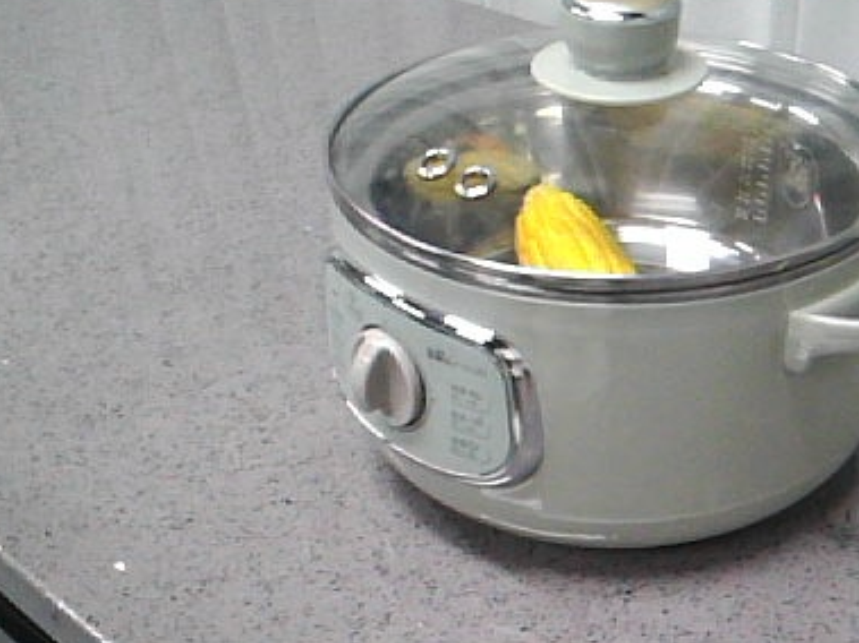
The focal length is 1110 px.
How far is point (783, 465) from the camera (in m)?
0.44
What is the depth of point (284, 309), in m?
0.62
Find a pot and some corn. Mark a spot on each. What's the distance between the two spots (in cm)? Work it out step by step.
Pot: pixel (656, 399), depth ≈ 39.7 cm
Corn: pixel (570, 236), depth ≈ 49.3 cm
Gap across the image ≈ 8.5 cm
Depth gap = 49.3 - 39.7 = 9.6 cm
Distance = √(gap across the image² + depth gap²) = √(8.5² + 9.6²) = 12.8 cm
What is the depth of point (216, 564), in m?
0.47
